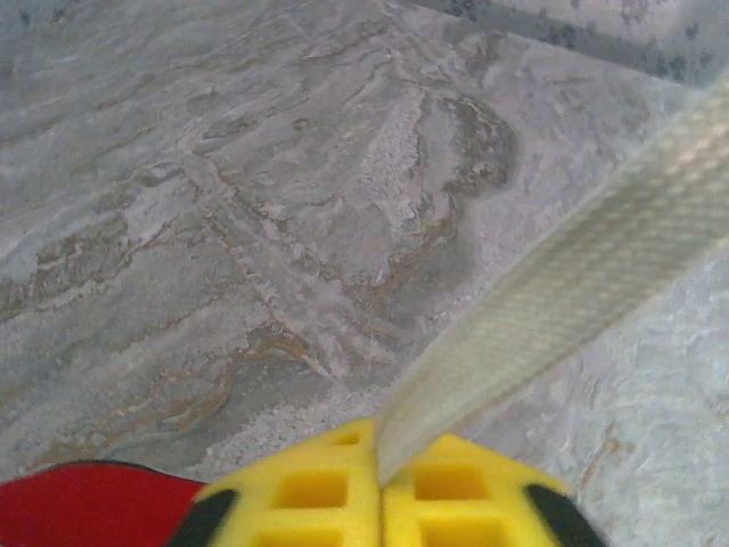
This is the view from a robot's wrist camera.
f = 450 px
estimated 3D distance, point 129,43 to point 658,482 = 47.7 cm
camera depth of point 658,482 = 19.8 cm
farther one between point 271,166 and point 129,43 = point 129,43
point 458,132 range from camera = 33.5 cm
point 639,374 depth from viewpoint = 22.9 cm
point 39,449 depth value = 18.7 cm
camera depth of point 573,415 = 21.3 cm
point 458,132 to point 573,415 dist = 21.5 cm
